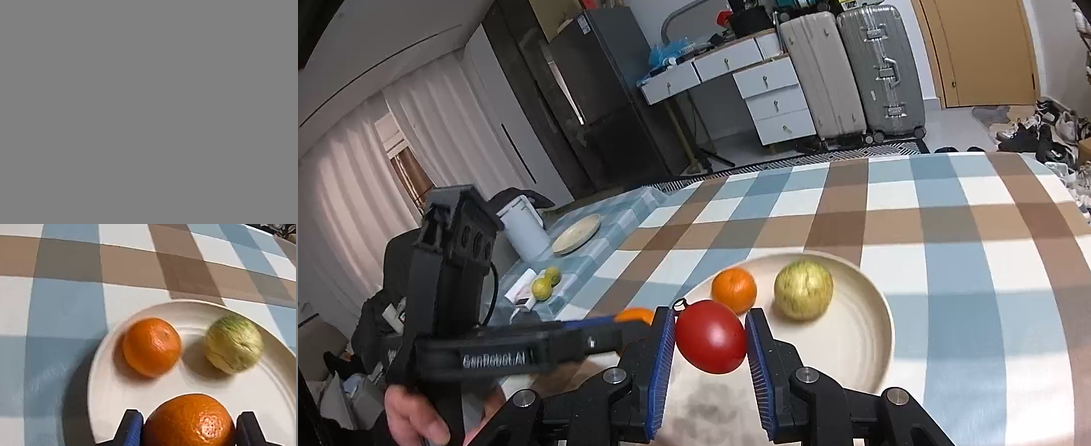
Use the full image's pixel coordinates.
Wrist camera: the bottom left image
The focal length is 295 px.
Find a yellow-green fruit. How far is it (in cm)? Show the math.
Pixel: (233, 342)
Edges: (218, 318), (246, 369)
Apparent span = √((246 - 218)² + (369 - 318)²) = 58 px
Physical span ≈ 4.5 cm
Distance = focal length × physical span / apparent span = 295 × 4.5 / 58 = 22.9 cm
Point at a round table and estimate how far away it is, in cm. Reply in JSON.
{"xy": [6, 310], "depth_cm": 19.6}
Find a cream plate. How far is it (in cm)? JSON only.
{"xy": [293, 396], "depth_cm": 25.6}
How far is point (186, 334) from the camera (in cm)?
24.6
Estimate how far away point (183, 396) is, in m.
0.122
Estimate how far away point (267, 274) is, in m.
0.406
